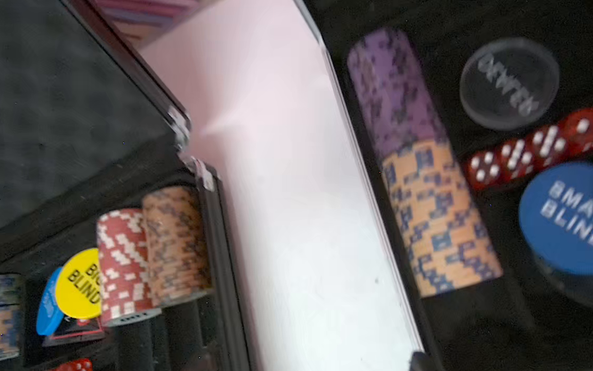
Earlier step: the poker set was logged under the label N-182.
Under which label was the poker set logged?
The poker set was logged under the label N-182.

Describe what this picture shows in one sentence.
A slightly blurry close-up shows poker equipment in black holders, including rows of colored chips, dice and round buttons, with a pale, smooth surface running through the middle.

Would point column 163, row 264 be more than 30 cm from the camera in this shot?
No

What distance is the point at column 575, row 219 from the camera at (cm)? Leave out the unit.
16.5

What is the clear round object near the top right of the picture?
It is a clear dealer button.

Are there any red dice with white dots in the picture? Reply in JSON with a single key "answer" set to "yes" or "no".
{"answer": "yes"}

